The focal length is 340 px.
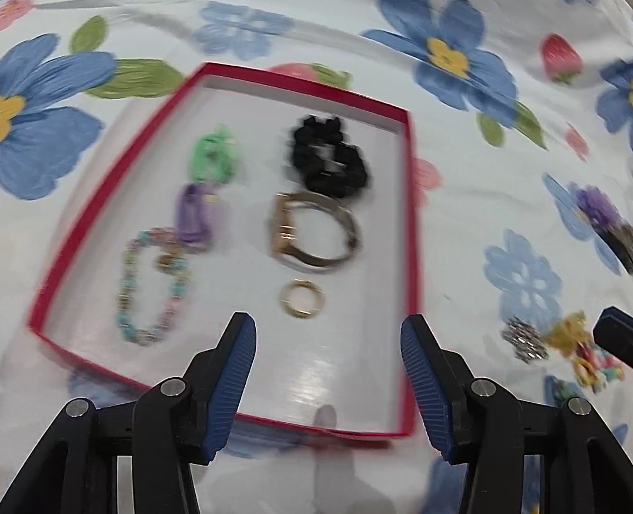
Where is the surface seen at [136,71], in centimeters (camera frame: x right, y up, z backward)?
(-18.5, 18.4, -27.6)

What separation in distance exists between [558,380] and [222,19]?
500 millimetres

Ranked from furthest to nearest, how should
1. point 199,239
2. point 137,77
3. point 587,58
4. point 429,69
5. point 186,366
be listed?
point 587,58
point 429,69
point 137,77
point 199,239
point 186,366

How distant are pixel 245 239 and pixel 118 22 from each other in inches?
13.19

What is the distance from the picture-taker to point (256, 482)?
0.134 meters

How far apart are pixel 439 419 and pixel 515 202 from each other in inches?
12.72

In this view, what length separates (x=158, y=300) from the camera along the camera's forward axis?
18.8cm

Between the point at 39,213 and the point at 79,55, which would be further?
the point at 79,55

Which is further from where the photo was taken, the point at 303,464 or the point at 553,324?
the point at 553,324

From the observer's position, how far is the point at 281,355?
0.190m

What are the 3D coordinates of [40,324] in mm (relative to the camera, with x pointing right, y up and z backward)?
(-153, -40, -142)

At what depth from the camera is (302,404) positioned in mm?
178

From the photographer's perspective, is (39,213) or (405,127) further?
(405,127)

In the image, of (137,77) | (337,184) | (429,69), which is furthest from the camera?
(429,69)

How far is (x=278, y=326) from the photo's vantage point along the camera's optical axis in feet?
0.653

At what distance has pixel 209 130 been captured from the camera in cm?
27.0

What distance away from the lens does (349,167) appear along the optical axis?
0.262 metres

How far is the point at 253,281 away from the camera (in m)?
0.211

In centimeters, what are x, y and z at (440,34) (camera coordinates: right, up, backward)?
(19.6, 35.1, -43.6)

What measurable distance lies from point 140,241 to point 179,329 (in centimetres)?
6.6

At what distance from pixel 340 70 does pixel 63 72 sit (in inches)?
12.20

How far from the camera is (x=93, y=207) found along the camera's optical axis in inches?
7.33

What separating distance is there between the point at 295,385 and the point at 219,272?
0.271 feet
